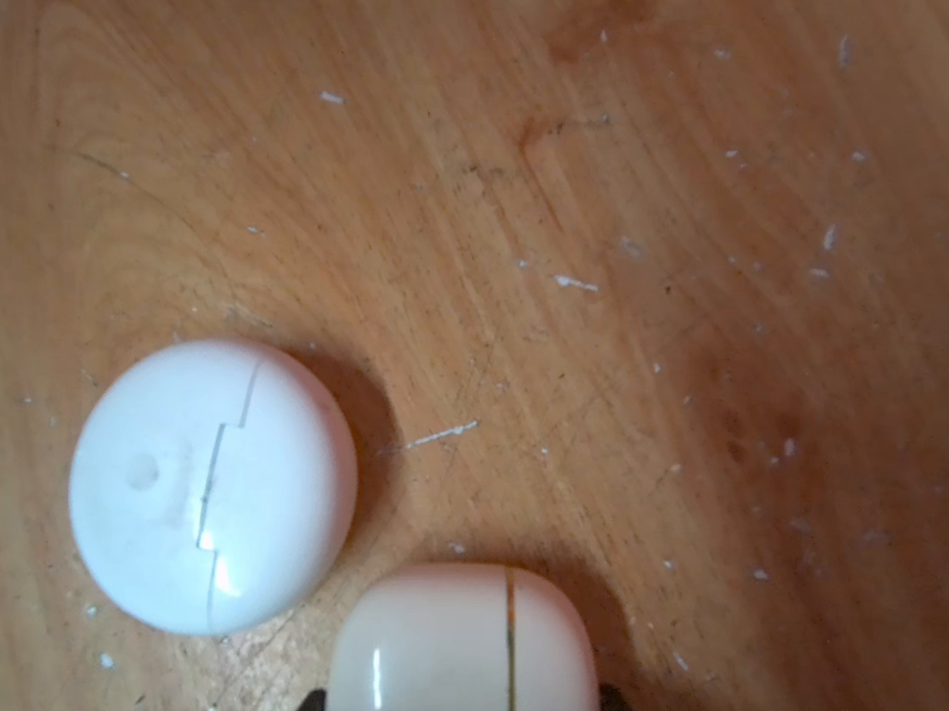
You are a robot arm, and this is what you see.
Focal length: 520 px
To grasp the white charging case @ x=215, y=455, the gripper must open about 49 millimeters.
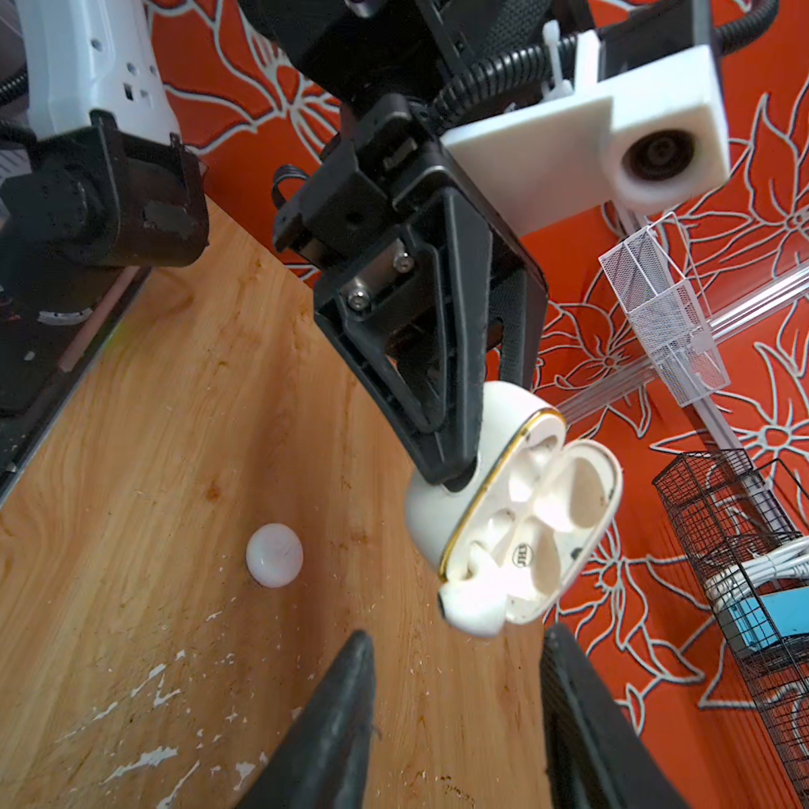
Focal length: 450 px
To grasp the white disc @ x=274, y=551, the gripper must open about 45 millimeters.
